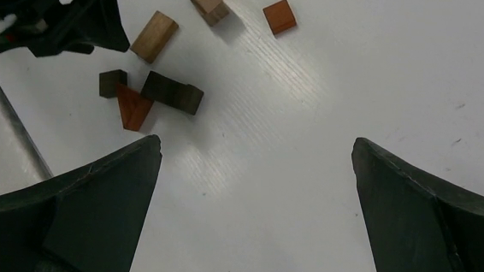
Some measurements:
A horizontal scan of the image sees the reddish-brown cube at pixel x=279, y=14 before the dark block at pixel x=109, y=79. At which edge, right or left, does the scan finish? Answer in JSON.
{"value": "left"}
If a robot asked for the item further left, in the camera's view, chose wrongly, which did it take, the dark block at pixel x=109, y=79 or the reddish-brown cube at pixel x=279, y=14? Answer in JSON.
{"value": "the reddish-brown cube"}
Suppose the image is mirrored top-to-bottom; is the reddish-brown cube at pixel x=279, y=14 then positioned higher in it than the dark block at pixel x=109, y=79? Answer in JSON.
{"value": "no"}
